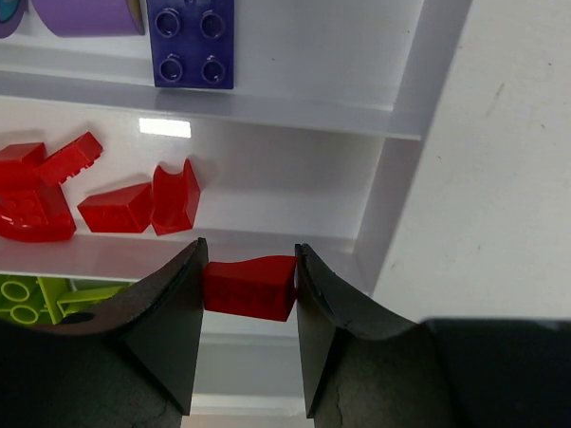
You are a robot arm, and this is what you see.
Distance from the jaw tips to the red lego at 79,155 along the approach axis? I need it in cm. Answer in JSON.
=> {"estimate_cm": 3.3}
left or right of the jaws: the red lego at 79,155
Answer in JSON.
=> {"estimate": "left"}
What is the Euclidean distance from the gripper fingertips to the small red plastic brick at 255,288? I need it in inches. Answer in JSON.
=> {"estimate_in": 1.1}
